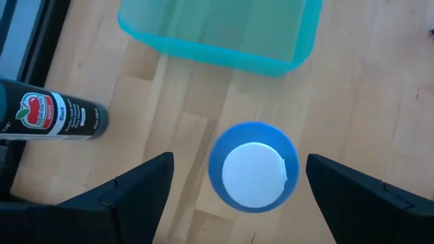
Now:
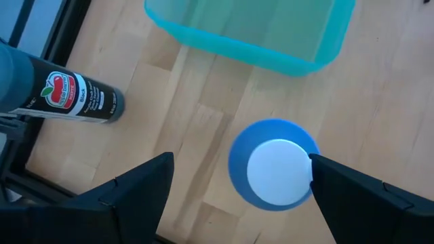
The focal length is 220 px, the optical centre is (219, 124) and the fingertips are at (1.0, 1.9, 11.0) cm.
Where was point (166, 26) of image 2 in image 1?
[143, 38]
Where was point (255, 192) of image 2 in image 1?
[232, 197]
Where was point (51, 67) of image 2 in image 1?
[26, 88]
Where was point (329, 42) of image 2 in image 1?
[304, 40]
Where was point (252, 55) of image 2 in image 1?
[231, 60]
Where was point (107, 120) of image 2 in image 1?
[91, 136]
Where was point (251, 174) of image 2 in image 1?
[228, 178]
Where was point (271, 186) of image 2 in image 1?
[247, 189]
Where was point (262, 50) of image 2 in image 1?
[238, 54]
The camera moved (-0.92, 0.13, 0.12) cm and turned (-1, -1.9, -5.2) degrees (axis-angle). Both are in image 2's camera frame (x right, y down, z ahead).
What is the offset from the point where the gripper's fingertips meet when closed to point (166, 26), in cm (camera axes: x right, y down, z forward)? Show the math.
In image 1: (143, 38)
Lens distortion: small
Corrected for the turn = (143, 38) rotated by (1, 1.9, 5.2) degrees = (159, 28)
Disparity in x = 159 - 166 = -7 px, too small to triangulate
Depth ~ 21.7 cm
Right of the camera = (x - centre x) * depth / focal length = (166 - 219) * 21.7 / 220 = -5.2 cm
Down from the camera = (y - centre y) * depth / focal length = (26 - 124) * 21.7 / 220 = -9.7 cm
Offset = (right, down, depth) - fingertips = (-5.2, -9.7, 21.7) - (1.0, 1.9, 11.0) = (-6.2, -11.6, 10.7) cm
Between the fingers? no
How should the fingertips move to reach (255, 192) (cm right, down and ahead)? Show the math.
In image 1: (232, 197)
Lens distortion: small
Corrected for the turn = (232, 197) rotated by (1, 1.9, 5.2) degrees = (233, 194)
Disparity in x = 233 - 255 = -22 px
Pixels from centre = 233 - 219 = 14 px
Depth = (focal length * move right - pixels from centre * move ahead) / disparity = (220 * (-0.92) - 14 * 0.12) / (-22) = (-202.4 - 1.68) / (-22) = -204.08 / (-22) = 9.3 cm
Right of the camera = (x - centre x) * depth / focal length = (255 - 219) * 9.3 / 220 = 1.5 cm
Down from the camera = (y - centre y) * depth / focal length = (192 - 124) * 9.3 / 220 = 2.9 cm
Offset = (right, down, depth) - fingertips = (1.5, 2.9, 9.3) - (1.0, 1.9, 11.0) = (0.5, 1.0, -1.7) cm
Between the fingers? yes
